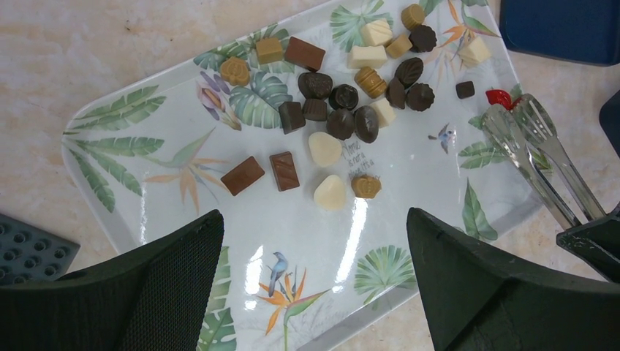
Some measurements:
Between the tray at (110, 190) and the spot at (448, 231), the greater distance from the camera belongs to the tray at (110, 190).
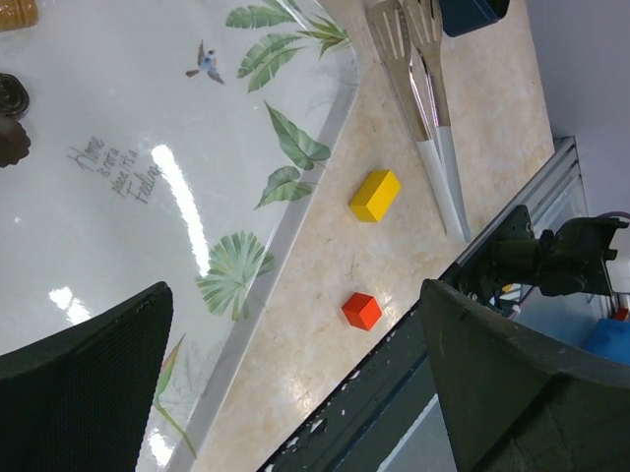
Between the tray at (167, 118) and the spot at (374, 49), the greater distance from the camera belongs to the spot at (374, 49).
